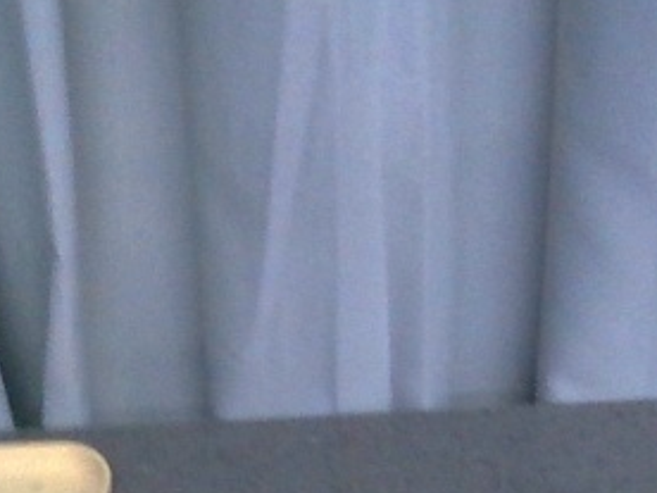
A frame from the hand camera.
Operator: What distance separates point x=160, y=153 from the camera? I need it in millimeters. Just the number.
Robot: 475
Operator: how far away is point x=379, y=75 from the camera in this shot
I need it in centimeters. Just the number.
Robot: 44
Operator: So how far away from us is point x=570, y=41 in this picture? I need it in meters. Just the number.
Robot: 0.44
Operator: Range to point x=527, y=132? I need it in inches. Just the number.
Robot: 19
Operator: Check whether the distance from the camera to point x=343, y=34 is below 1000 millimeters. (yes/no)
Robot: yes
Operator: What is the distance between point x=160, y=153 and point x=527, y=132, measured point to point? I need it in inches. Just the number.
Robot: 7
